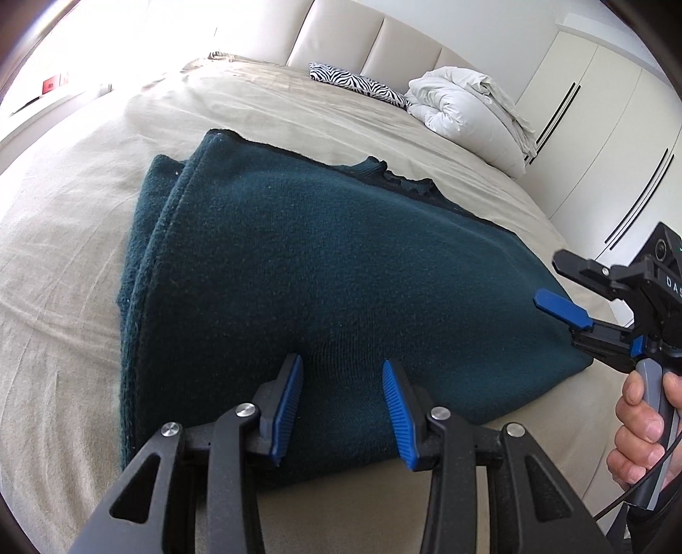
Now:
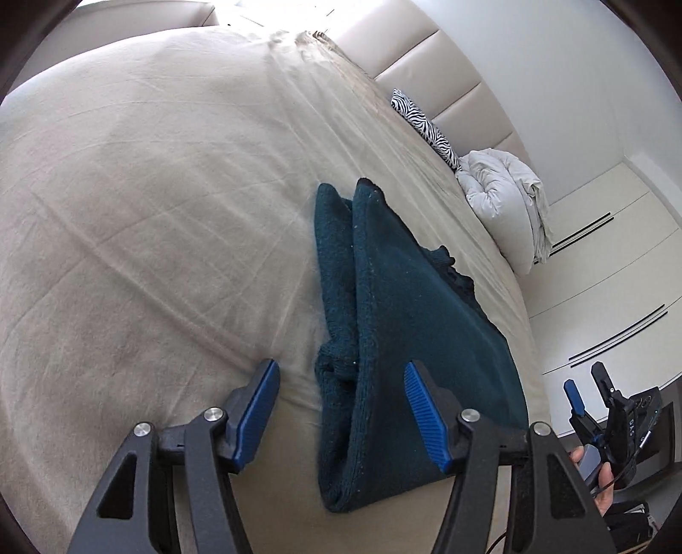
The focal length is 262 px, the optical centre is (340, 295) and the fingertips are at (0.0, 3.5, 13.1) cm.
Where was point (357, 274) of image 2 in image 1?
[162, 212]
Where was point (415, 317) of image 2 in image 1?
[279, 231]
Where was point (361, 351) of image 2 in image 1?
[134, 285]
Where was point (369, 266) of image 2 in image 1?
[179, 199]
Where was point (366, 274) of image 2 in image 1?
[172, 207]
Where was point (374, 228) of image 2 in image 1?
[214, 165]
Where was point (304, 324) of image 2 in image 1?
[114, 283]
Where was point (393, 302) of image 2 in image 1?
[224, 223]
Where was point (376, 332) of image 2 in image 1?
[160, 259]
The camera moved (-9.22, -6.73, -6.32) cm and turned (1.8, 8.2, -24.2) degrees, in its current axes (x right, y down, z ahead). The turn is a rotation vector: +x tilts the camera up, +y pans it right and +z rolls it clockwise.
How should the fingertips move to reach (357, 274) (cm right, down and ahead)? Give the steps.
Match in image 1: (162, 212)
Lens distortion: too large to triangulate
Depth by eye ≈ 16.4 cm
Right of the camera = (x − centre x) × depth / focal length = (357 − 340) × 16.4 / 262 = 1.1 cm
Down from the camera = (y − centre y) × depth / focal length = (274 − 295) × 16.4 / 262 = -1.3 cm
Offset = (right, down, depth) − fingertips = (1.1, -1.3, 16.4) − (0.0, 3.5, 13.1) = (1.1, -4.8, 3.3) cm
Would the fingertips close on that exact spot? no
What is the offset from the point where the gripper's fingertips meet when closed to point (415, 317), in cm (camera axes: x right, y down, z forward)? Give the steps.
Match in image 1: (279, 231)
Lens distortion: small
Without the rotation = (279, 231) rotated by (-1.8, -8.2, 24.2) degrees = (271, 209)
Disparity in x = 271 − 415 = -144 px
Pixels from centre = 271 − 340 = -69 px
Depth = (focal length × move right − pixels from centre × move ahead) / disparity = (262 × (-9.22) − (-69) × (-6.32)) / (-144) = (-2415.64 − 436.08) / (-144) = -2851.72 / (-144) = 19.8 cm
Right of the camera ≈ 5.9 cm
Down from the camera ≈ 1.8 cm
Offset = (right, down, depth) − fingertips = (5.9, 1.8, 19.8) − (0.0, 3.5, 13.1) = (5.9, -1.7, 6.7) cm
Would the fingertips close on that exact spot? no
